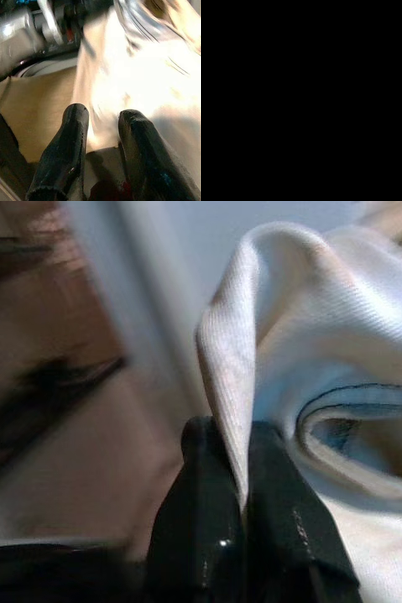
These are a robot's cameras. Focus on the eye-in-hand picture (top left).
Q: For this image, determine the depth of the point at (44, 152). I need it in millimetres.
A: 64 millimetres
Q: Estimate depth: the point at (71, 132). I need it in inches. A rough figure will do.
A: 3 inches
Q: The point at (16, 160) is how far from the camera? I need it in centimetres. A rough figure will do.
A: 56 centimetres
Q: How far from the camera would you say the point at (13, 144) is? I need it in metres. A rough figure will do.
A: 0.52 metres
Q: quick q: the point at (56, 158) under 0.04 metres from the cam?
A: nope
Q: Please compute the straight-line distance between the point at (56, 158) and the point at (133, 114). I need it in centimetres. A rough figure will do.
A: 4 centimetres
